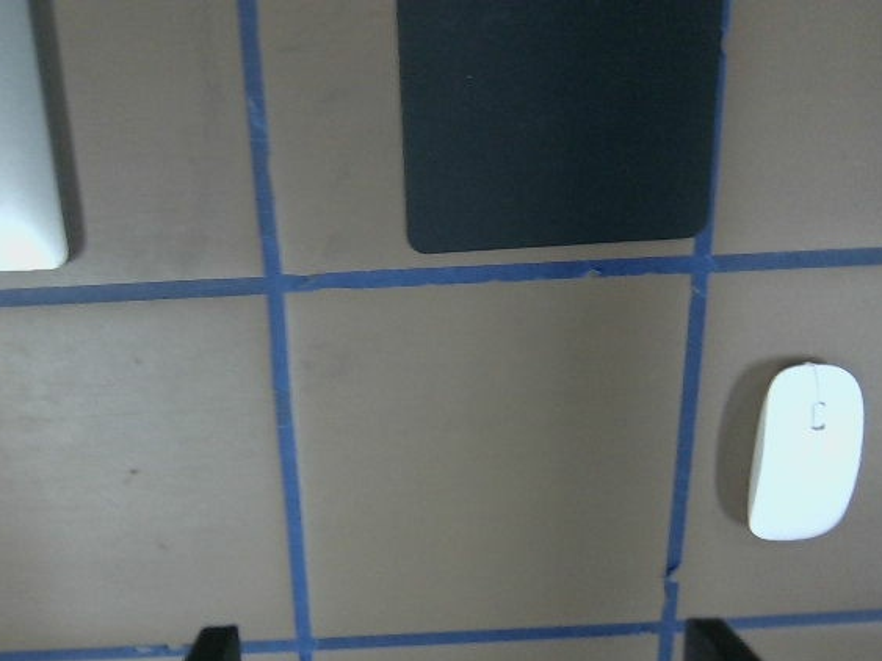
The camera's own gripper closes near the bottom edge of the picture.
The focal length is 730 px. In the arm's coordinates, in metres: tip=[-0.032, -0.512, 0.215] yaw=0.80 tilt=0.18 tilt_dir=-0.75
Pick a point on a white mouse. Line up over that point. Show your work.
White mouse: pixel (810, 434)
Spot straight below the gripper: (425, 365)
Error right in the image ≈ 0.204 m
Error up in the image ≈ -0.044 m
Image right, in the arm's axes = (cos(yaw), sin(yaw)) = (cos(0.80), sin(0.80)) = (0.697, 0.717)
Image up, in the arm's axes = (-sin(yaw), cos(yaw)) = (-0.717, 0.697)
Move = error right × image right + error up × image up = 0.204 × (0.697, 0.717) + (-0.044) × (-0.717, 0.697) = (0.174, 0.116) m
Goal = tip + move = (-0.032, -0.512) + (0.174, 0.116) = (0.142, -0.396) m
Distance to move = √(0.174² + 0.116²) = 0.209 m
Lined up before moving (within 0.02 m)? 0.209 ≥ 0.02, so no
